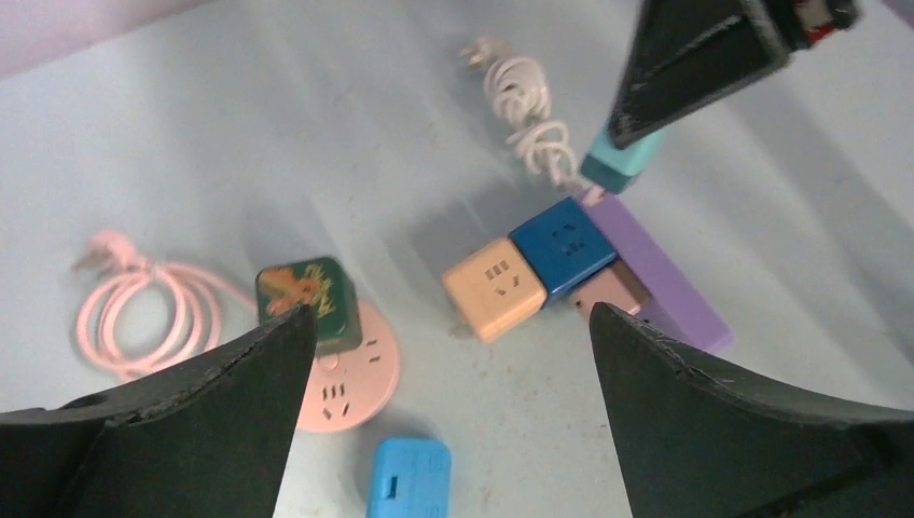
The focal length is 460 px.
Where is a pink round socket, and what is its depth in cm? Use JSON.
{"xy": [354, 378], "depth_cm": 34.0}
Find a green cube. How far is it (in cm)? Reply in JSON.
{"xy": [313, 283], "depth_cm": 30.1}
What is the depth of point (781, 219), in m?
0.426
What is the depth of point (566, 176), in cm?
40.2
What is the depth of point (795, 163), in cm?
44.6
